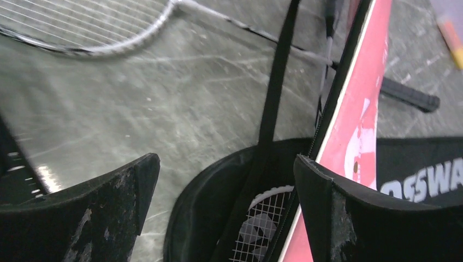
How far forward until the jaws are level with the black strap @ 275,93 in m? Digits only.
0.159
Give me the fingertip distance to the black cover @ 191,218. Give it in m. Digits only.
0.115
gripper has to go right for the black strap @ 275,93? Write 1 for yes and 0 for no.
1
